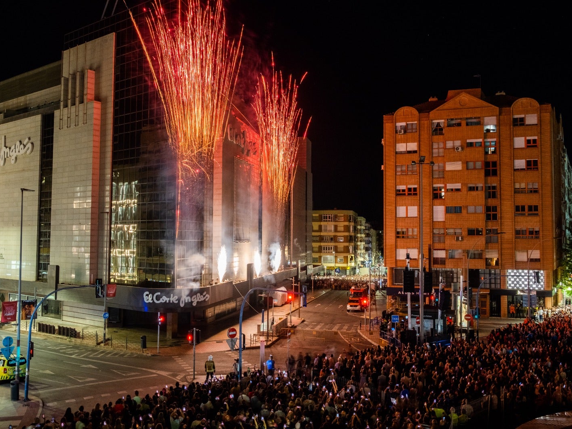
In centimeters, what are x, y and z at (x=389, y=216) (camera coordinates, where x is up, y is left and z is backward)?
(-30, -1385, -5981)

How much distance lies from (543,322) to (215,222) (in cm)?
3103

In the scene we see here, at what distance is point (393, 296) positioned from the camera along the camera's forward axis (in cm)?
5753

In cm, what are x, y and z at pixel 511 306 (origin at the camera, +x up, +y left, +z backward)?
(-1076, -2649, -5233)

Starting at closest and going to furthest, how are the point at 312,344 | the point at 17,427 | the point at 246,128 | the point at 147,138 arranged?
1. the point at 17,427
2. the point at 312,344
3. the point at 147,138
4. the point at 246,128

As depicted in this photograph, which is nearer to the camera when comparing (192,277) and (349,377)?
(349,377)

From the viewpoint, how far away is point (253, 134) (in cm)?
5801

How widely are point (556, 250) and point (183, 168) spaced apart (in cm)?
4804

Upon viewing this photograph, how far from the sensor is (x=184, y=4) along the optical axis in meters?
41.5

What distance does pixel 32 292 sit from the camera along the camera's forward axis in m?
49.0

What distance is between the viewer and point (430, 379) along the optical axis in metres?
19.7

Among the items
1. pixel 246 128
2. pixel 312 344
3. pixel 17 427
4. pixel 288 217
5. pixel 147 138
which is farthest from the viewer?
pixel 288 217

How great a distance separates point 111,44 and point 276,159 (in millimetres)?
23623

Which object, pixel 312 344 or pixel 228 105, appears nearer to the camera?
pixel 312 344

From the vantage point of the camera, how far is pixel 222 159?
4772 centimetres

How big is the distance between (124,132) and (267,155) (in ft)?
75.1

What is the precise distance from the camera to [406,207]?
59.0m

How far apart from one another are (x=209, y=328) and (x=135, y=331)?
696 cm

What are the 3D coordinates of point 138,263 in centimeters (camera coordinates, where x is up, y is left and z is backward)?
(-470, 1405, -4228)

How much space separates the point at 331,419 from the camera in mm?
13733

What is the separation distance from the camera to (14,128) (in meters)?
53.0

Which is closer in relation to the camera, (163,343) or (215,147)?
(163,343)

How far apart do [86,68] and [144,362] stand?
105ft
